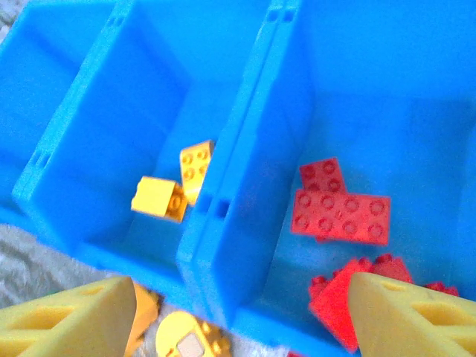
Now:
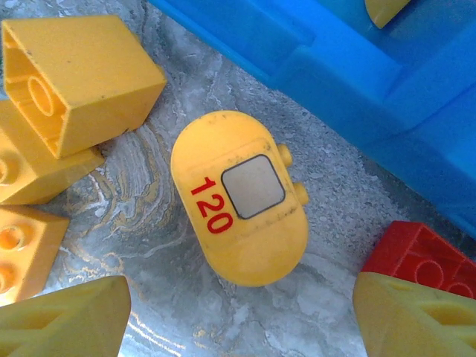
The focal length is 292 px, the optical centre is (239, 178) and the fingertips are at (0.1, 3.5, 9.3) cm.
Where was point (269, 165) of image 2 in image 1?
[195, 337]
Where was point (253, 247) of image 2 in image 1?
out of view
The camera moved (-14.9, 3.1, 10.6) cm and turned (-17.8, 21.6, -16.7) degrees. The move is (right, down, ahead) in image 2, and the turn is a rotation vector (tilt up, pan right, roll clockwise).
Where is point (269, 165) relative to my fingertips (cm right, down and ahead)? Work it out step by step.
Match in image 1: (195, 337)
Lens distortion: small
Corrected for the turn = (195, 337) rotated by (17.8, -21.6, 16.7) degrees = (47, 213)
Disparity in x = 47 - 269 = -222 px
Pixels from centre = 47 - 239 = -192 px
Depth = (focal length * move right - pixels from centre * move ahead) / disparity = (292 * (-14.9) - (-192) * 10.6) / (-222) = (-4350.8 - (-2035.2)) / (-222) = -2315.6 / (-222) = 10.4 cm
Right of the camera = (x - centre x) * depth / focal length = (269 - 239) * 10.4 / 292 = 1.1 cm
Down from the camera = (y - centre y) * depth / focal length = (165 - 178) * 10.4 / 292 = -0.5 cm
From the fingertips = (right, down, depth) - fingertips = (1.1, -0.5, 10.4) - (0.1, 3.5, 9.3) = (1.0, -4.0, 1.1) cm
Between the fingers? no
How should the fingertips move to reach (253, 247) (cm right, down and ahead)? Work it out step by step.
Match in image 1: out of view, so can't triangulate
Depth by eye ≈ 10.0 cm
Right of the camera = (x - centre x) * depth / focal length = (253 - 239) * 10.0 / 292 = 0.5 cm
Down from the camera = (y - centre y) * depth / focal length = (247 - 178) * 10.0 / 292 = 2.4 cm
From the fingertips = (right, down, depth) - fingertips = (0.5, 2.4, 10.0) - (0.1, 3.5, 9.3) = (0.4, -1.1, 0.7) cm
Between the fingers? maybe
